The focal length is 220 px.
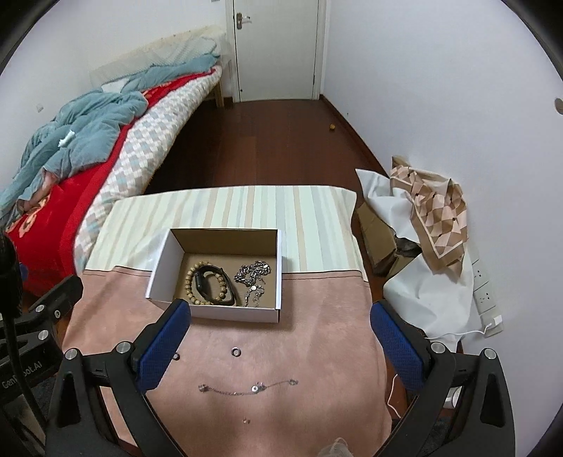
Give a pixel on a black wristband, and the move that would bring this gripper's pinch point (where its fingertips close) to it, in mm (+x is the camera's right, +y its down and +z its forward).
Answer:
[214,285], offset (-107, 38, 206)

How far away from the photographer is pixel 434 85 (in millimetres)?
536

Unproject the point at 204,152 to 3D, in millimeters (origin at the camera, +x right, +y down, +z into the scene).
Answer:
(-529, -605, 1372)

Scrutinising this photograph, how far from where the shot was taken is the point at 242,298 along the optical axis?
325 millimetres

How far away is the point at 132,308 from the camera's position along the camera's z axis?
30.3 cm

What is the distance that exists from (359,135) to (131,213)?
58.97 inches

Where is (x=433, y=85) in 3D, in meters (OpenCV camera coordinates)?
(0.621, -0.620, 0.538)

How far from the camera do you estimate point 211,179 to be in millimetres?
1194

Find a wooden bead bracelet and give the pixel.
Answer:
[191, 281]

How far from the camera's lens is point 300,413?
224 mm

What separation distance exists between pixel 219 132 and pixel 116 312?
1.618 meters

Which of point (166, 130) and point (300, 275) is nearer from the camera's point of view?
point (300, 275)

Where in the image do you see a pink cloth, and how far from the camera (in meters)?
[317,316], 0.310 meters

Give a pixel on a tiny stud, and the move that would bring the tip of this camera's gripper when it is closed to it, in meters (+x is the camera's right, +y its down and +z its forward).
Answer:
[245, 420], offset (-0.047, 0.210, 0.086)

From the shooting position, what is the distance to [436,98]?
0.557m

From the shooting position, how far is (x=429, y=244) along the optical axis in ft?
2.020

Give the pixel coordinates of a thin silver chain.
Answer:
(258,387)

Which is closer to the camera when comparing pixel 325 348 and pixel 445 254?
pixel 325 348

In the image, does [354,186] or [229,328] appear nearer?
[229,328]

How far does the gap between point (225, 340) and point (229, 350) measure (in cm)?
1.7

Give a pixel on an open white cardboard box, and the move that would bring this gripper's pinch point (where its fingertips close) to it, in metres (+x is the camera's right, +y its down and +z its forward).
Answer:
(158, 274), offset (-0.177, 0.014, 0.147)

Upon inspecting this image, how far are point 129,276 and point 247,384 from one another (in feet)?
0.940

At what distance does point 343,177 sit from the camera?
1211 mm
